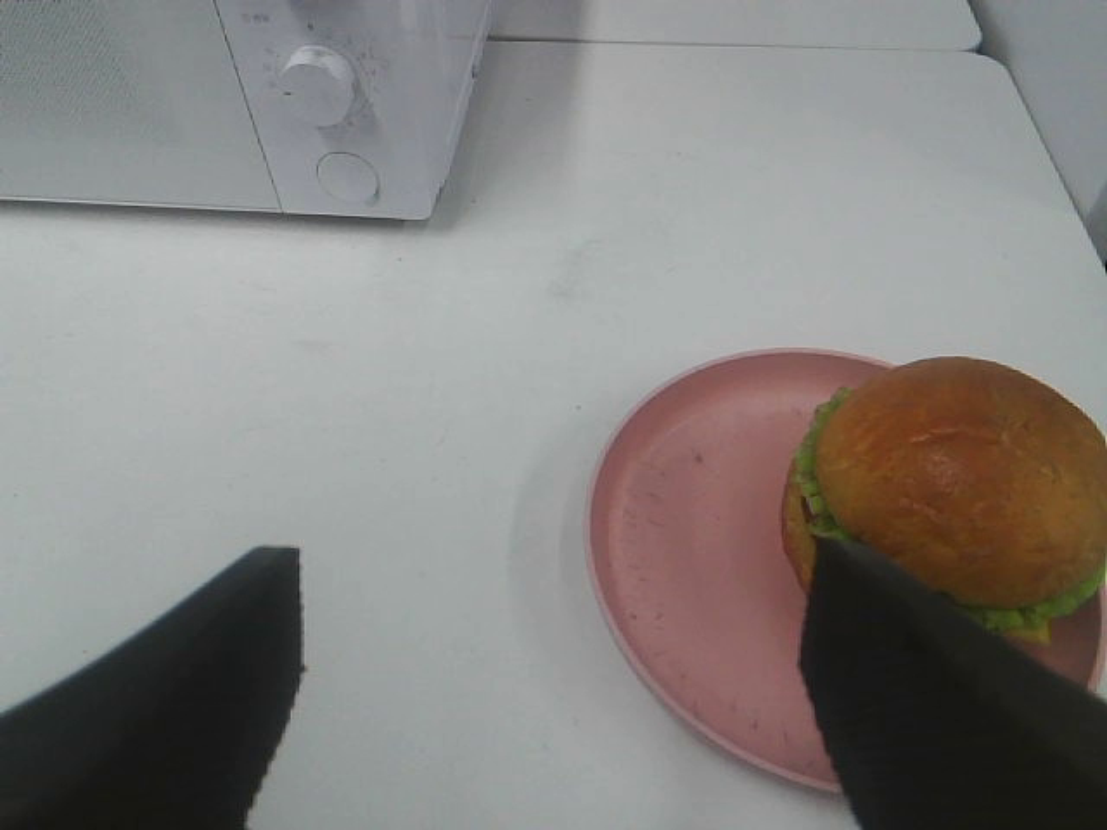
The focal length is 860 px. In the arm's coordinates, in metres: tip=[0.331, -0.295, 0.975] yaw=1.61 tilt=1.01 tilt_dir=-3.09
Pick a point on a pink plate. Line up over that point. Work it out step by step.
Pink plate: at (692, 552)
Going straight down, the gripper lands: below the image
Offset right in the image ≈ 0.065 m
Offset up in the image ≈ 0.127 m
Image right, in the arm's axes = (cos(yaw), sin(yaw)) = (cos(1.61), sin(1.61)) = (-0.039, 0.999)
Image up, in the arm's axes = (-sin(yaw), cos(yaw)) = (-0.999, -0.039)
Move = offset right × image right + offset up × image up = 0.065 × (-0.039, 0.999) + 0.127 × (-0.999, -0.039) = (-0.129, 0.060) m
Target = tip + move = (0.331, -0.295) + (-0.129, 0.060) = (0.202, -0.235) m
Length of the move = √((-0.129)² + 0.060²) = 0.142 m
Lined up before moving (within 0.02 m)? 0.142 ≥ 0.02, so no
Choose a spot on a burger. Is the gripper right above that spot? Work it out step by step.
Burger: at (957, 476)
Going straight down, the gripper lands: below the image
Offset right in the image ≈ 0.144 m
Offset up in the image ≈ 0.109 m
Image right, in the arm's axes = (cos(yaw), sin(yaw)) = (cos(1.61), sin(1.61)) = (-0.039, 0.999)
Image up, in the arm's axes = (-sin(yaw), cos(yaw)) = (-0.999, -0.039)
Move = offset right × image right + offset up × image up = 0.144 × (-0.039, 0.999) + 0.109 × (-0.999, -0.039) = (-0.115, 0.140) m
Target = tip + move = (0.331, -0.295) + (-0.115, 0.140) = (0.216, -0.155) m
Length of the move = √((-0.115)² + 0.140²) = 0.181 m
Lined up (within 0.02 m)? 0.181 ≥ 0.02, so no
